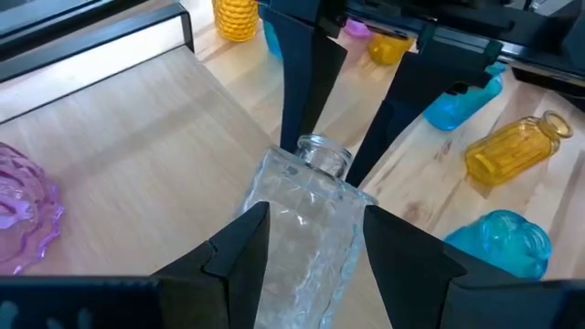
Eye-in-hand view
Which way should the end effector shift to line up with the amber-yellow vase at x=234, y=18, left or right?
Confirmed: left.

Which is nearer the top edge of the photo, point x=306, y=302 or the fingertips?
The fingertips are closer to the top edge than point x=306, y=302.

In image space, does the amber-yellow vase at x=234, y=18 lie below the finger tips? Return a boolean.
False.

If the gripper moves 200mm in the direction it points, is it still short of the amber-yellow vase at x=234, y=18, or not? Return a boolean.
True

